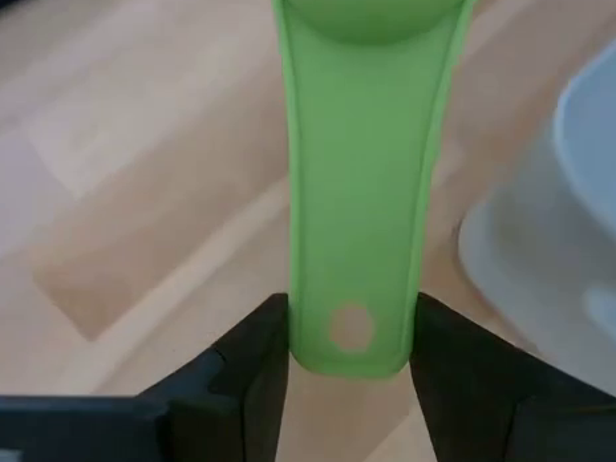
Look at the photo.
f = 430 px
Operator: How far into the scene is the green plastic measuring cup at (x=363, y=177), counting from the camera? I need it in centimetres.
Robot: Estimated at 9.3 cm.
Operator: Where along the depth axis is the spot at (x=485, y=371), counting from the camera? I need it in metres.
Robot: The spot at (x=485, y=371) sits about 0.067 m away.
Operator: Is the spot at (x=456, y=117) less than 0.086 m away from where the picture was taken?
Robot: no
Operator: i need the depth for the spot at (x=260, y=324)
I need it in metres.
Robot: It's about 0.085 m away.
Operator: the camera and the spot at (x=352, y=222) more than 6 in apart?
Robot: no
